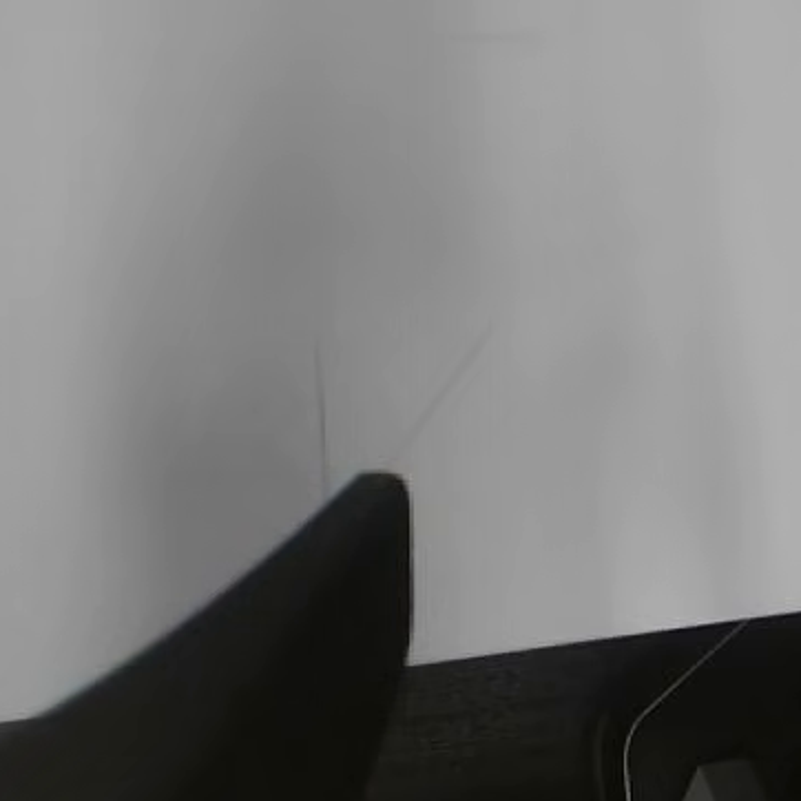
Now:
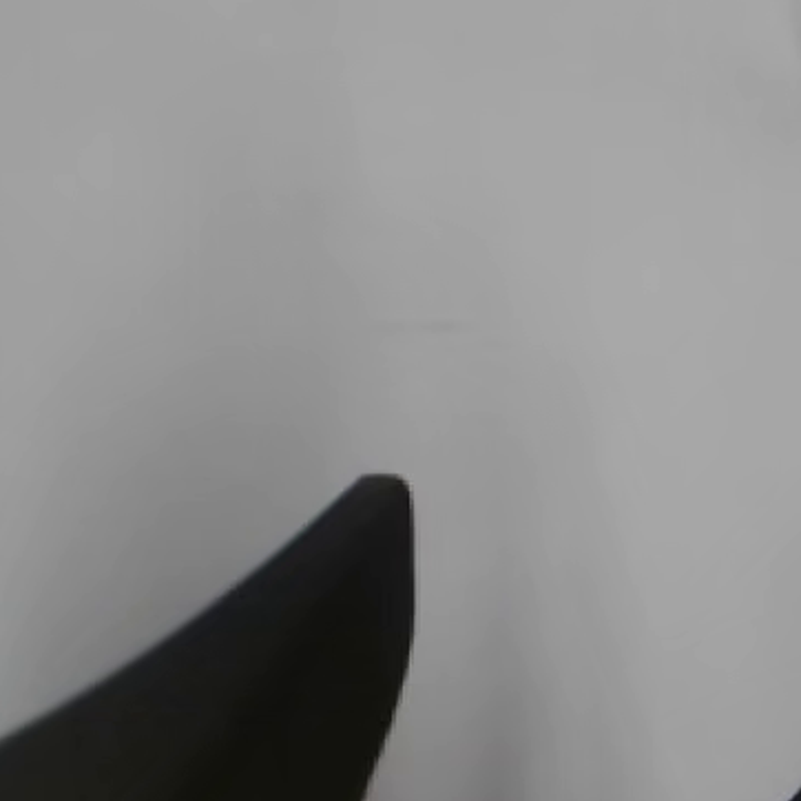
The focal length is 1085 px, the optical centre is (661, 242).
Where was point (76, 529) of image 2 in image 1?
[160, 268]
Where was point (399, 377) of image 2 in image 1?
[492, 98]
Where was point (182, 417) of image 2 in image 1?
[257, 141]
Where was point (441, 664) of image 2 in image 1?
[548, 422]
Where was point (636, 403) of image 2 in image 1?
[761, 136]
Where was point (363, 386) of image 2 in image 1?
[453, 108]
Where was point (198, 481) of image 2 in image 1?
[282, 216]
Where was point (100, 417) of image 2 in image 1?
[168, 139]
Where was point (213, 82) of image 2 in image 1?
out of view
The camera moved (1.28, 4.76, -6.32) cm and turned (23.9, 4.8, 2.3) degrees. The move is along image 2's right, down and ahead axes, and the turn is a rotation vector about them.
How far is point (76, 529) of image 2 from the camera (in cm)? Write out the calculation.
In image 1: (160, 268)
Lens distortion: small
With the camera's turn undone = (160, 268) rotated by (-23.9, -4.8, -2.3) degrees = (-10, 795)
Parallax in y = 795 - 529 = 266 px
Pixels from centre = 795 - 242 = 553 px
Depth = (focal length * move down - pixels from centre * move ahead) / parallax = (1085 * 4.76 - 553 * (-6.32)) / 266 = (5164.6 - (-3494.96)) / 266 = 8659.56 / 266 = 32.6 cm
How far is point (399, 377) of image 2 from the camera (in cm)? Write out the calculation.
In image 1: (492, 98)
Lens distortion: small
With the camera's turn undone = (492, 98) rotated by (-23.9, -4.8, -2.3) degrees = (392, 571)
Parallax in y = 571 - 377 = 194 px
Pixels from centre = 571 - 242 = 329 px
Depth = (focal length * move down - pixels from centre * move ahead) / parallax = (1085 * 4.76 - 329 * (-6.32)) / 194 = (5164.6 - (-2079.28)) / 194 = 7243.88 / 194 = 37.3 cm
